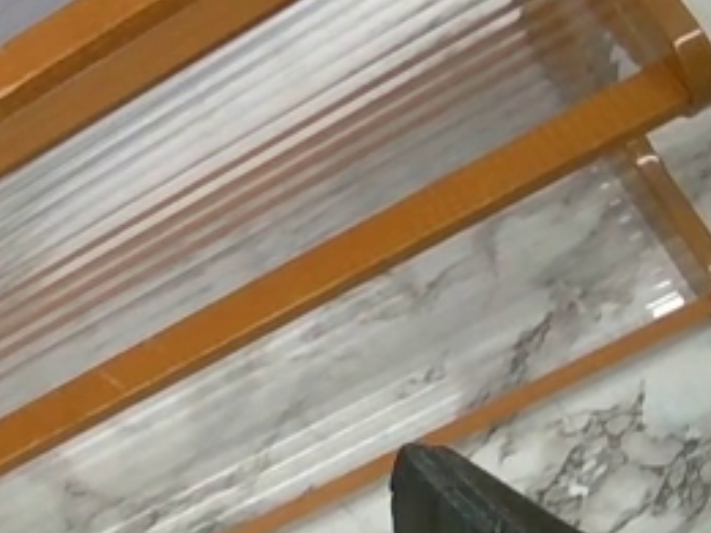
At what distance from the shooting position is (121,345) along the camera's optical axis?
582 millimetres

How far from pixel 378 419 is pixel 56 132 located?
21.0cm

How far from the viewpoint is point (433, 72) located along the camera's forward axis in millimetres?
592

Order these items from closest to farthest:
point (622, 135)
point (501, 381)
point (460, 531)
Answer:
point (460, 531)
point (622, 135)
point (501, 381)

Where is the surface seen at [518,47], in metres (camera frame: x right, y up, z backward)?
(0.081, 0.111, -0.579)

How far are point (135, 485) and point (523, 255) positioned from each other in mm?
231

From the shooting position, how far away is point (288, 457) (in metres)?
0.54

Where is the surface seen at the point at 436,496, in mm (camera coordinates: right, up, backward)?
(9, -28, -131)

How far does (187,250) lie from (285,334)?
7.7 centimetres

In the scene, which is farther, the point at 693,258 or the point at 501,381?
the point at 501,381

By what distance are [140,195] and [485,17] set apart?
0.21m

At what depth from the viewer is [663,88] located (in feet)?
1.30

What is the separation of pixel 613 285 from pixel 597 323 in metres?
0.02

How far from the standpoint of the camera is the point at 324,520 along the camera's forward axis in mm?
528

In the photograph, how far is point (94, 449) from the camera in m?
0.57

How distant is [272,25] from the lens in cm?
61.7

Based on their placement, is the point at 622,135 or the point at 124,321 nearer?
the point at 622,135

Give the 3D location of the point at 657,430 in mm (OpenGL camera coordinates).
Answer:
(135, -75, -511)

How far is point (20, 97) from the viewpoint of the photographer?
31.1 cm

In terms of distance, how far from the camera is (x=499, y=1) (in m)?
0.59

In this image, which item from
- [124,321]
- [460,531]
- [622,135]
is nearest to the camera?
[460,531]

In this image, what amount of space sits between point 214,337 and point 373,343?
159 mm

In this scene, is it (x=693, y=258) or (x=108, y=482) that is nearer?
(x=693, y=258)
